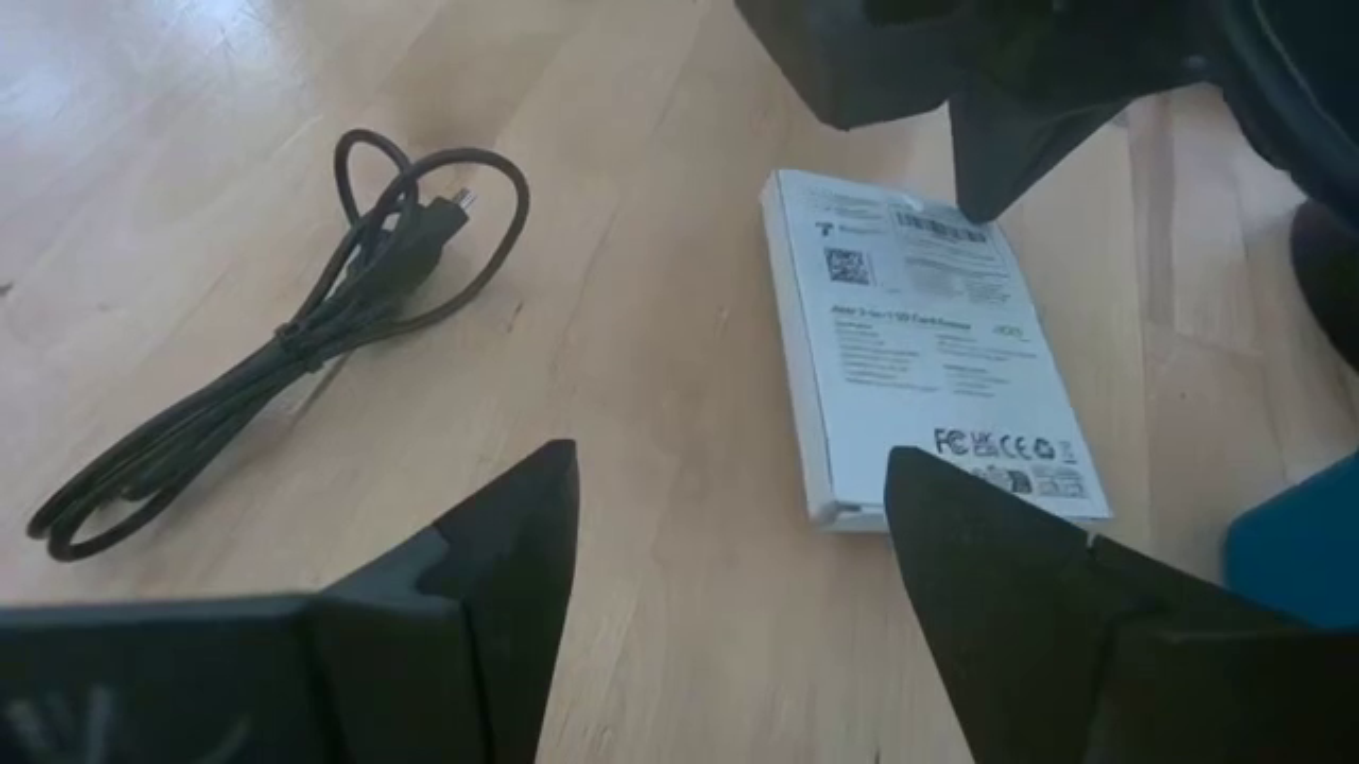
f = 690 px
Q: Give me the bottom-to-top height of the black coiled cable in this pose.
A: 1.1 in
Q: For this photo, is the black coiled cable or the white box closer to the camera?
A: the black coiled cable
